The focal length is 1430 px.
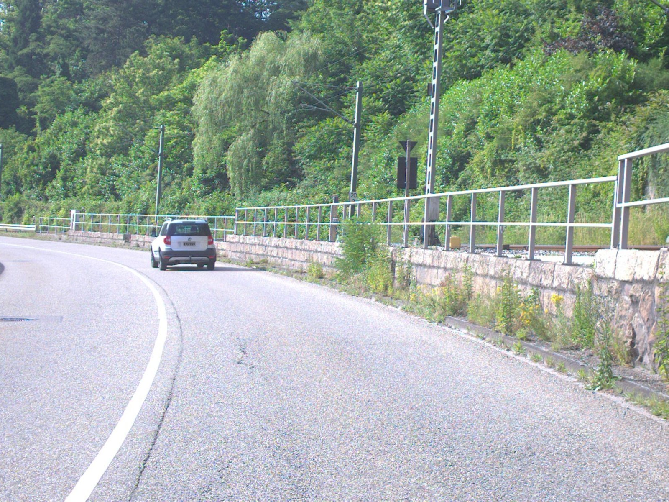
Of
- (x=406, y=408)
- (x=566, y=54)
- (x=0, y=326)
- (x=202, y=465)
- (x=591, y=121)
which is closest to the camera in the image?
(x=202, y=465)

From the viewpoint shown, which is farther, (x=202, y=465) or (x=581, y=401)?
(x=581, y=401)

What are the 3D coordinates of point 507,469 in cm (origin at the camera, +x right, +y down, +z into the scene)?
(110, 138, 910)

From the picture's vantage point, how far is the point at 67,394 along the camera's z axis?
12.9 meters

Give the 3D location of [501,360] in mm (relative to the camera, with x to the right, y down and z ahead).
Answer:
(1858, 1210, 15959)

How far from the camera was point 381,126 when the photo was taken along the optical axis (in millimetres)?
78027

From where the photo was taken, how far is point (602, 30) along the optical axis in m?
60.6

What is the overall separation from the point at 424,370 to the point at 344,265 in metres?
18.4

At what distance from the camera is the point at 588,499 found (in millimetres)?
8123

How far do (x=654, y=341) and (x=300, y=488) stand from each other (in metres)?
6.28

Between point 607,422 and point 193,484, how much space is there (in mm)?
3877

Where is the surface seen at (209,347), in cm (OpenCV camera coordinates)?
(-153, 117, 1753)

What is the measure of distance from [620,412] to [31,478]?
509 centimetres

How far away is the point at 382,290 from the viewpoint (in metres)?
28.8

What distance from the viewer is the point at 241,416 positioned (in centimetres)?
1150

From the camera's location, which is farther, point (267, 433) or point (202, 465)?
point (267, 433)

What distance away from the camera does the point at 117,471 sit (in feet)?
29.5

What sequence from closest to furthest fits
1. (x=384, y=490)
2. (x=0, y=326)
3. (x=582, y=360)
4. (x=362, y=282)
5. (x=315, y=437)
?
1. (x=384, y=490)
2. (x=315, y=437)
3. (x=582, y=360)
4. (x=0, y=326)
5. (x=362, y=282)

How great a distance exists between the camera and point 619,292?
15.4m

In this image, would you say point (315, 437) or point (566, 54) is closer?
point (315, 437)

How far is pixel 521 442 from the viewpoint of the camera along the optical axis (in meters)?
10.2

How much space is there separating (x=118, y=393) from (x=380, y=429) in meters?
3.26

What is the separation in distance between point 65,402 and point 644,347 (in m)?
5.65
